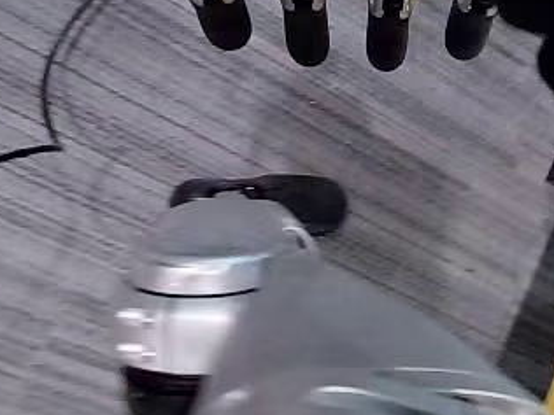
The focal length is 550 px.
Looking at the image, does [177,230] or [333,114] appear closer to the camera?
[177,230]

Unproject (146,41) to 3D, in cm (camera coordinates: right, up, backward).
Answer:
(-12.9, 16.9, -57.5)

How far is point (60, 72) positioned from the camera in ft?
1.859

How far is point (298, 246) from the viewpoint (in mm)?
295

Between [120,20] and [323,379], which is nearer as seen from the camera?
[323,379]

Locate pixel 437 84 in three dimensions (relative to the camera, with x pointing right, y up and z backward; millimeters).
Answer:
(188, 146, -620)

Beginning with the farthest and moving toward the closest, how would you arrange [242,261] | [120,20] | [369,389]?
[120,20]
[242,261]
[369,389]

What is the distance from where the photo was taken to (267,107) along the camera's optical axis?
0.597 m

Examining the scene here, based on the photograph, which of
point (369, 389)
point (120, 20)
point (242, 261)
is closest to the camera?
point (369, 389)

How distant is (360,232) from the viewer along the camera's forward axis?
618 mm

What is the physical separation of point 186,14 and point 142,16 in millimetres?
42

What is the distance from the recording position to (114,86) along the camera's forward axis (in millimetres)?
574

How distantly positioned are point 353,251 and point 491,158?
0.207 metres

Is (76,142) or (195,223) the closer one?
(195,223)

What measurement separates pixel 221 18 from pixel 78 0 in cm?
44.8

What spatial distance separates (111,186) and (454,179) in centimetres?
37.6

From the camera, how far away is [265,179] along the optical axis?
1.923 feet

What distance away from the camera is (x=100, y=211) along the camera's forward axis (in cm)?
58.2

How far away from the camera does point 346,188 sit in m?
0.613

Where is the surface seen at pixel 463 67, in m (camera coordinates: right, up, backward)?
(0.223, 0.169, -0.623)

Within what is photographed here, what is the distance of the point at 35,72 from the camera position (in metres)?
0.564

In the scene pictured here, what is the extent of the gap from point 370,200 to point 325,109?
0.116 meters

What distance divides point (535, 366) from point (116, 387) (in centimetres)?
47.6
